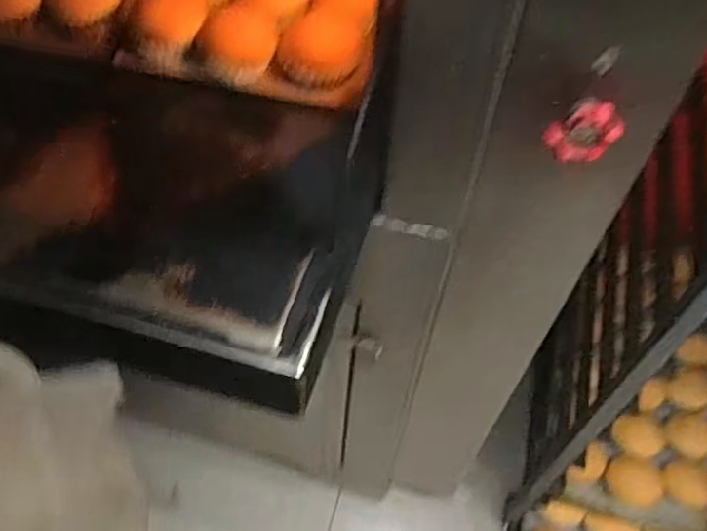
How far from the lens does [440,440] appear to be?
4.367 feet

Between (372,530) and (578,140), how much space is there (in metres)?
1.005

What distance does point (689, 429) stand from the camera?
1282 mm

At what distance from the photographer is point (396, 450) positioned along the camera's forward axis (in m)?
1.347

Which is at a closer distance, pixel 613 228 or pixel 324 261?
pixel 324 261

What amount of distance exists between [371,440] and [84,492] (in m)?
1.085

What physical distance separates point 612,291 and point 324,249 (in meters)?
0.658

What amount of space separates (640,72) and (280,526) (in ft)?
3.381

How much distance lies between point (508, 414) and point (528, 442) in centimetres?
7.2

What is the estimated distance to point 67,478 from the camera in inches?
12.04

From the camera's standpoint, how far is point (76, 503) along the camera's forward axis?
0.306m

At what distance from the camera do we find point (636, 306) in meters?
0.998

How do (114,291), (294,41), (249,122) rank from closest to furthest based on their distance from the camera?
(114,291), (249,122), (294,41)

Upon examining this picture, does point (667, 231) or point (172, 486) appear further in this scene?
point (172, 486)

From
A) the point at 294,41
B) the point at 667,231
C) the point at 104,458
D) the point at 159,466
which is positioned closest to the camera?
the point at 104,458

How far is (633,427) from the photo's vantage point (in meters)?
1.260

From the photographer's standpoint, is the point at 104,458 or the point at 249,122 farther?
the point at 249,122

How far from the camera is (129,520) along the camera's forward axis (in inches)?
12.96

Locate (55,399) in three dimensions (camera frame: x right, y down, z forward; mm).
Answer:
(-157, 71, 320)

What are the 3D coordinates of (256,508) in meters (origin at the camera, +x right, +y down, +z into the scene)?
(-0.205, 0.512, 1.314)

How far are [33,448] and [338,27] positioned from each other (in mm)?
625

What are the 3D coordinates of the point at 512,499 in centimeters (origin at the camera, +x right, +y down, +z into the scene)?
(30.3, 45.9, 128.0)

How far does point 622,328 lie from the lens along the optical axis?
103.0cm
